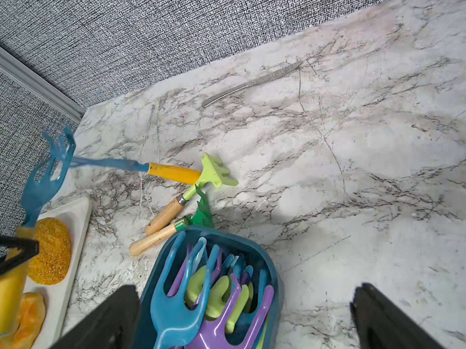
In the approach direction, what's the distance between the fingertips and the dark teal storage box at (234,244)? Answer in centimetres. It's 14 cm.
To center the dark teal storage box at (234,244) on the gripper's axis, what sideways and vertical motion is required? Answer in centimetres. It's 1 cm left and 11 cm down in the gripper's frame.
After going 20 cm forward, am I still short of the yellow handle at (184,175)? yep
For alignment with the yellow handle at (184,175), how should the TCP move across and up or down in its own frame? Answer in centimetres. To center the yellow handle at (184,175) on the tool axis, the gripper moves 11 cm left and 10 cm down.
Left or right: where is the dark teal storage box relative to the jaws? Looks like left.
